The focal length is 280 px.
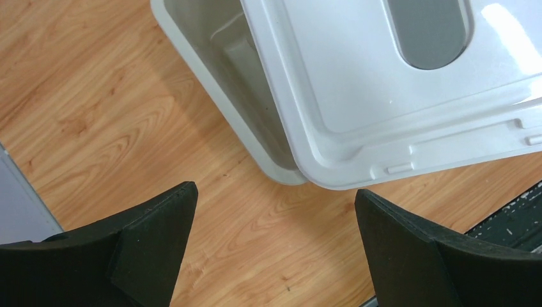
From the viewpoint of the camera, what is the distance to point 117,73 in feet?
1.248

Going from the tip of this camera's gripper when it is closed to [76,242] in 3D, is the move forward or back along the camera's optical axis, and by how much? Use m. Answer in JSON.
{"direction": "back", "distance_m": 0.081}

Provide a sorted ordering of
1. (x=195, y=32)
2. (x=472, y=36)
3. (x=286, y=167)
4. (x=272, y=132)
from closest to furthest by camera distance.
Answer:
(x=472, y=36) → (x=286, y=167) → (x=195, y=32) → (x=272, y=132)

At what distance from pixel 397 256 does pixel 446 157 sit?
96 millimetres

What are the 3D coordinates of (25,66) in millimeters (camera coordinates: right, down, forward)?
(-355, -127, 387)

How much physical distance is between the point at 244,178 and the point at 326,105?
21.4 cm

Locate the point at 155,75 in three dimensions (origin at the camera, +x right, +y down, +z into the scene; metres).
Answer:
(-0.165, -0.111, 0.377)

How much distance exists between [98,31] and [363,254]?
0.476m

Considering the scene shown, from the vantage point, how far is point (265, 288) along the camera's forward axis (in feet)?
1.224

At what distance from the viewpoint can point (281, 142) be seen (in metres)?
0.363

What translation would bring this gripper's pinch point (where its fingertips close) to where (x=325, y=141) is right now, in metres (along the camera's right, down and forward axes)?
(0.035, -0.029, 0.042)

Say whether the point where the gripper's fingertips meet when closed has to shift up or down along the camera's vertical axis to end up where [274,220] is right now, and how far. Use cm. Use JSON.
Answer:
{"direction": "down", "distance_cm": 6.7}

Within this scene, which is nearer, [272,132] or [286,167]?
[286,167]

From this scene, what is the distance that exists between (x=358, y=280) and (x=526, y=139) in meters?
0.281

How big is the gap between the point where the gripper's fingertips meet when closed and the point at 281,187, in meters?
0.222

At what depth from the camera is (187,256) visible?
0.379 m

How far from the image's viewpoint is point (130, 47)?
1.242 ft

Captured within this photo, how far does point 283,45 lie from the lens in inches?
7.37

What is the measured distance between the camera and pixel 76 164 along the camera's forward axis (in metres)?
0.386

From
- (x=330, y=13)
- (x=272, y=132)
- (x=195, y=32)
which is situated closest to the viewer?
(x=330, y=13)

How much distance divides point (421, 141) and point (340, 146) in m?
0.049

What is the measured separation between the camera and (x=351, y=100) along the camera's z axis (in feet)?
0.573

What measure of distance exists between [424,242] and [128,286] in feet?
0.293

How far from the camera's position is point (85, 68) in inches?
15.07

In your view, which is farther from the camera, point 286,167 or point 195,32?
point 195,32

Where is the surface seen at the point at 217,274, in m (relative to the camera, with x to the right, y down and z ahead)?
(-0.080, 0.162, 0.377)

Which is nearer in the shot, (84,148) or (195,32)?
(195,32)
